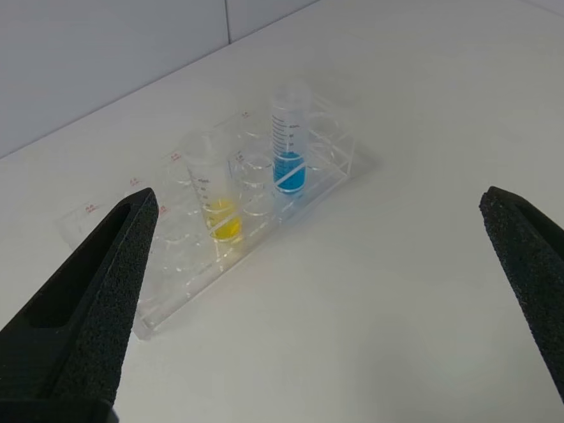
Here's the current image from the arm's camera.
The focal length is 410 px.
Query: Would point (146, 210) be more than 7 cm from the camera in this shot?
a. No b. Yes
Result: b. Yes
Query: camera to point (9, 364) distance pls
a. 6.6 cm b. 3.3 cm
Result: a. 6.6 cm
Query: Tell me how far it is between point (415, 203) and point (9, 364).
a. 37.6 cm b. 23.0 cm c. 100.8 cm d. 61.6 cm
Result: a. 37.6 cm
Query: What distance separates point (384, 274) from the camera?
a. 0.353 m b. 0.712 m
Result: a. 0.353 m
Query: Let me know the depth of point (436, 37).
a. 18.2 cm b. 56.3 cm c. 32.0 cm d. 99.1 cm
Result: b. 56.3 cm
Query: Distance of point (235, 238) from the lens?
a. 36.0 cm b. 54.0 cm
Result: a. 36.0 cm
